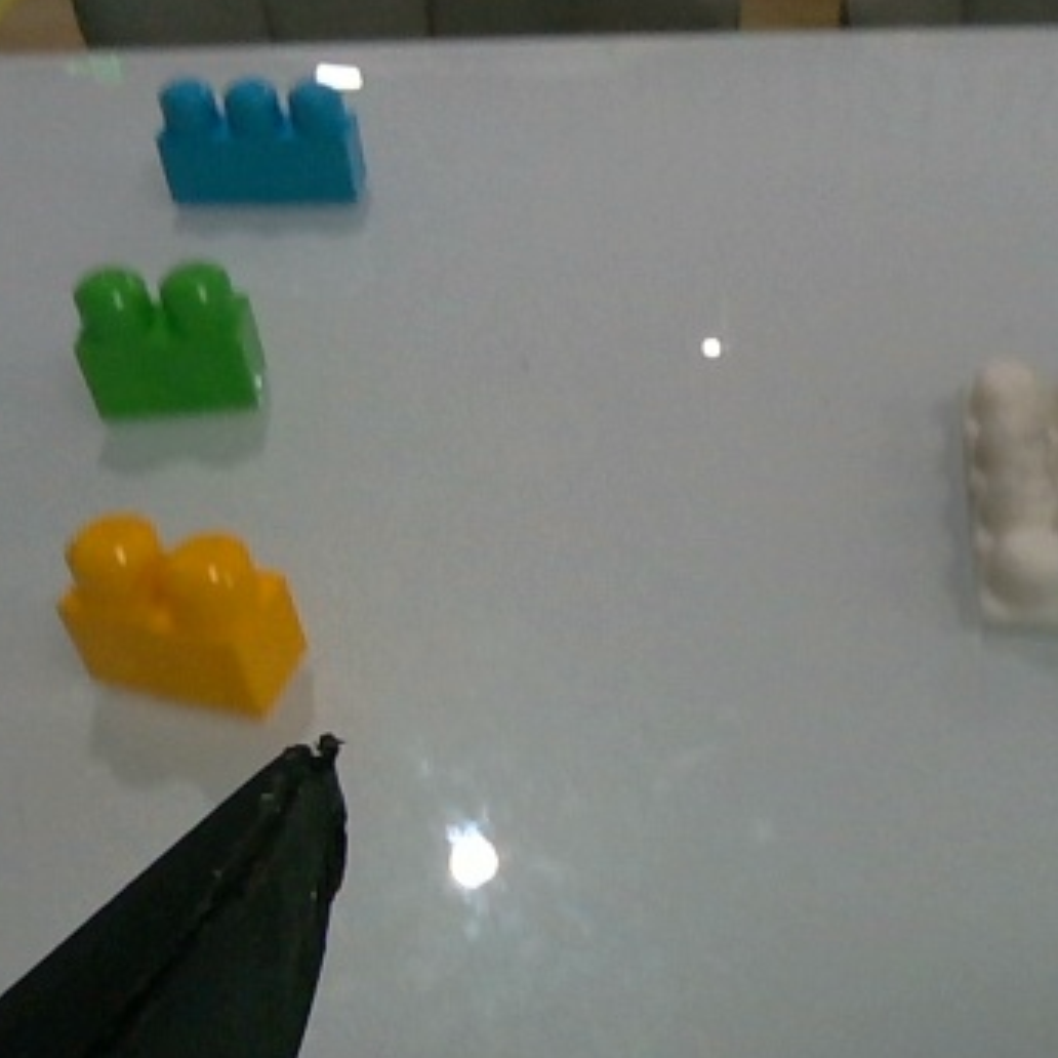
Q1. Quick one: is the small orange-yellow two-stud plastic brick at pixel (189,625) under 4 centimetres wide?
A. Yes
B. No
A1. B.

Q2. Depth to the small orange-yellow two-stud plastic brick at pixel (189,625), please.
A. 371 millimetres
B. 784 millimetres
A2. A.

